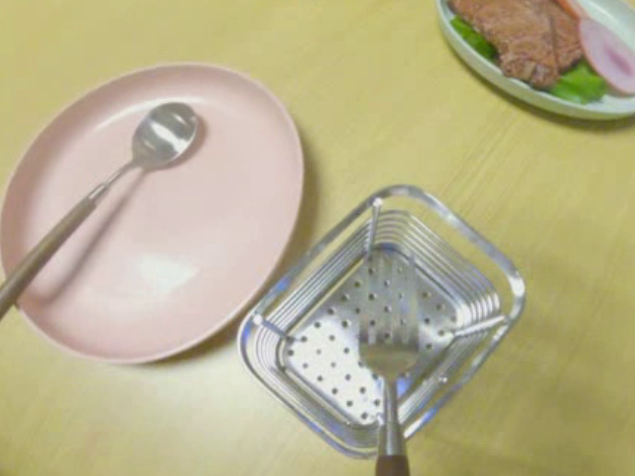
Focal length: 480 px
Prompt: Estimate the camera's range to the spot at x=64, y=236. Give it in centimeters. Answer in JSON.
Response: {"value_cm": 27.7}

Prompt: Can you tell how far the spot at x=193, y=301 is from the camera? Give it in centimeters. Answer in JSON.
Response: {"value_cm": 28.5}

Prompt: Which of the two, the spot at x=470, y=423 or the spot at x=598, y=74, is further from the camera? Answer in JSON.
Response: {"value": "spot at x=598, y=74"}

